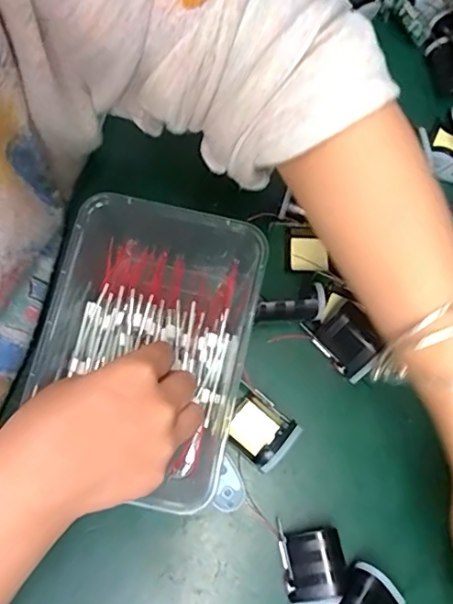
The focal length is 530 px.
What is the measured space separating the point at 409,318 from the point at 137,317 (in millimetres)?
162

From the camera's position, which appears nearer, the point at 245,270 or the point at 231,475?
the point at 231,475

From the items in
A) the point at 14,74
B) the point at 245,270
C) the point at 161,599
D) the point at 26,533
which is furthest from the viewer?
the point at 245,270

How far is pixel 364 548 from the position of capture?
12.19 inches

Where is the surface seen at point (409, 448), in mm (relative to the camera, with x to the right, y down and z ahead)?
(117, 95, 332)

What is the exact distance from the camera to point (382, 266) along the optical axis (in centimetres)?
24.9

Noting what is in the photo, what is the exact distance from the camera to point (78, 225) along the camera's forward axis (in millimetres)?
307

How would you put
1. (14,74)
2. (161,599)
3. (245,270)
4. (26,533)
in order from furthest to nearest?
(245,270) > (161,599) > (14,74) > (26,533)

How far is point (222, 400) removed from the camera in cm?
31.8

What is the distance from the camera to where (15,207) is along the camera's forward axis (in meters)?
0.27

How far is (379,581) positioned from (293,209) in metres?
0.23

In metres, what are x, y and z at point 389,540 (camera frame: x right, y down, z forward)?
(0.100, 0.146, 0.312)

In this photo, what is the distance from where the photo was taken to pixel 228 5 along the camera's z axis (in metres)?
0.23

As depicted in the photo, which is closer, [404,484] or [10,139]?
[10,139]

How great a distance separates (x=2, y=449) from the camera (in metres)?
0.23

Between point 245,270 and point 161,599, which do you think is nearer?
point 161,599

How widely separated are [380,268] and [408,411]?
0.436 ft

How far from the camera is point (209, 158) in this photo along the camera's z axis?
0.29m

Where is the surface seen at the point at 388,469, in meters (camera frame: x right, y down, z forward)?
(0.103, 0.107, 0.329)

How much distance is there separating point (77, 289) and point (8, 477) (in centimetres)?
13.9

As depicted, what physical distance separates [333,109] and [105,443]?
17.8 cm

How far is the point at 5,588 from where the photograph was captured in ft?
0.72

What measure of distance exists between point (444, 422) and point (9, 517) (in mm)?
200
